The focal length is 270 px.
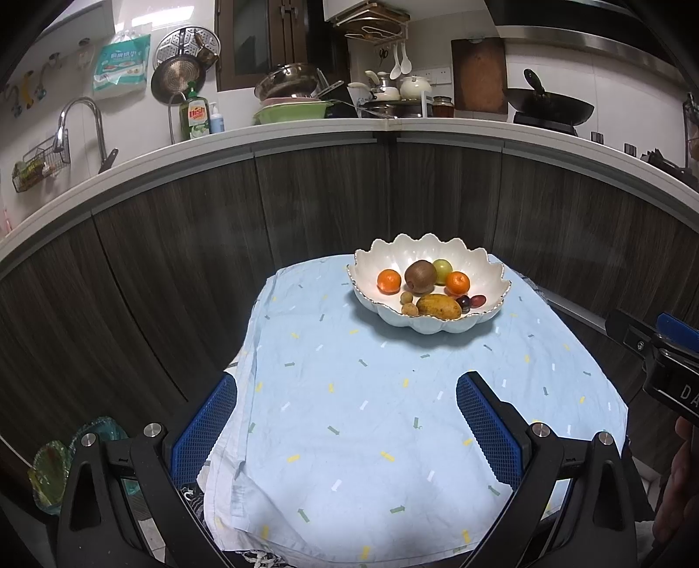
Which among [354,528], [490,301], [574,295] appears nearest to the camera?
[354,528]

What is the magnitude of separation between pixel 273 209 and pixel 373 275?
1.020ft

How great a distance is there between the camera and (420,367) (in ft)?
1.166

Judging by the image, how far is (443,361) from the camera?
0.361 m

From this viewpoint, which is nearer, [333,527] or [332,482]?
[333,527]

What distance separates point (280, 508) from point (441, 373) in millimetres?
263

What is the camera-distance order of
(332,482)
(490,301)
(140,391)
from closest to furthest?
1. (332,482)
2. (490,301)
3. (140,391)

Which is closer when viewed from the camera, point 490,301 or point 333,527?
point 333,527

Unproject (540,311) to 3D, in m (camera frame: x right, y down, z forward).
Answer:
(0.365, 0.025, 0.414)

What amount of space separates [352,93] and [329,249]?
3.038 feet

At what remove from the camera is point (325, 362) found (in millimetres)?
373

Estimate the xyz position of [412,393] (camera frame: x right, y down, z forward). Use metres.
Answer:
(0.083, 0.121, 0.319)

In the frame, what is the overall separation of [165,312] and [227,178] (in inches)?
13.62

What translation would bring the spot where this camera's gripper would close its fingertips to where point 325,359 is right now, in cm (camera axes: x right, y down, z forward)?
(-3.1, 5.4, 24.8)

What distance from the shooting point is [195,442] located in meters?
0.065

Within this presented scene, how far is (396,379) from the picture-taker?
34.1 cm

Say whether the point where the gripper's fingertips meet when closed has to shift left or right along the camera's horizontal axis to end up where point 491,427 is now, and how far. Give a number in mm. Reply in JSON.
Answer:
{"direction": "right", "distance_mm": 48}

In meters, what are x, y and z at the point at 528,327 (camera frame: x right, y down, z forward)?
(0.313, 0.052, 0.387)

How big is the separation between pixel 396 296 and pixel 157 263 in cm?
51.8

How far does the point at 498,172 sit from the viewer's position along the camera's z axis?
0.530 metres

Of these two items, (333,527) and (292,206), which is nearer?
(333,527)

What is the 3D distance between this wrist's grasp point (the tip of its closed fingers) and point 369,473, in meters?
0.179

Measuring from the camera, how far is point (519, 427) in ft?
0.209

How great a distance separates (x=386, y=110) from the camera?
107.7 cm

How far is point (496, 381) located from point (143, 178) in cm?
72.0

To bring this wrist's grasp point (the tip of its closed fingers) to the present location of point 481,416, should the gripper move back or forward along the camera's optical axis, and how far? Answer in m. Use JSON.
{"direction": "back", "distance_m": 0.049}

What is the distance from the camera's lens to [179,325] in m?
0.579
